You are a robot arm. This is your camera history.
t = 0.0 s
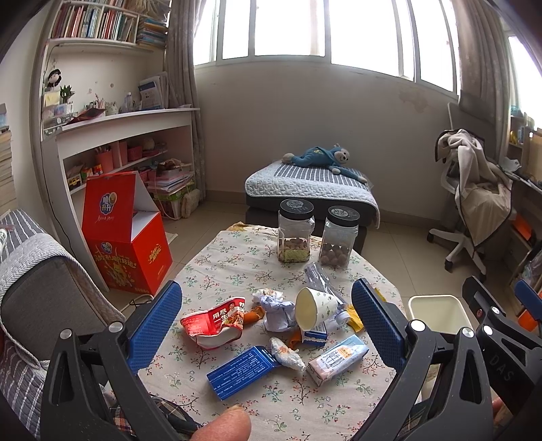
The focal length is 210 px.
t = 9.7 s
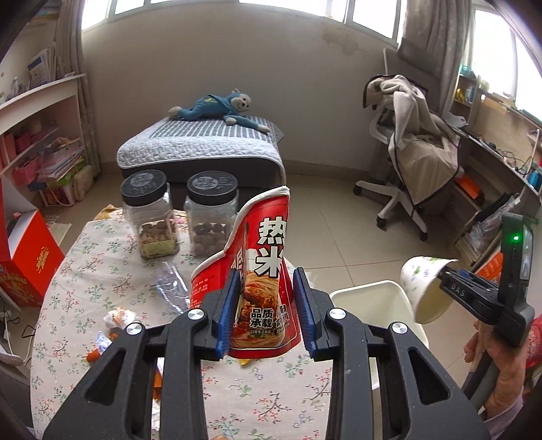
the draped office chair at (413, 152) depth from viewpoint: 71.4 centimetres
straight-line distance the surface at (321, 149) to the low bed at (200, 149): 91.4 centimetres
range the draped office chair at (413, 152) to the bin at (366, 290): 69.2 centimetres
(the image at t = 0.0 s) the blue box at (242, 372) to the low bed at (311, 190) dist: 70.7 centimetres
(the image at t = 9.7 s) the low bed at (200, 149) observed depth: 59.1 centimetres
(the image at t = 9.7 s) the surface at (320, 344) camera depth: 6.3 centimetres
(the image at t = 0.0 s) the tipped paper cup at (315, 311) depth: 35.0 centimetres
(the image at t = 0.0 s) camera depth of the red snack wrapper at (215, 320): 38.2 centimetres
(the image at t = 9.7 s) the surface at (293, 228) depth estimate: 94.5 centimetres
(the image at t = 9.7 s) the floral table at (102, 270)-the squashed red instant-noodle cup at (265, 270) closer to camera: the squashed red instant-noodle cup
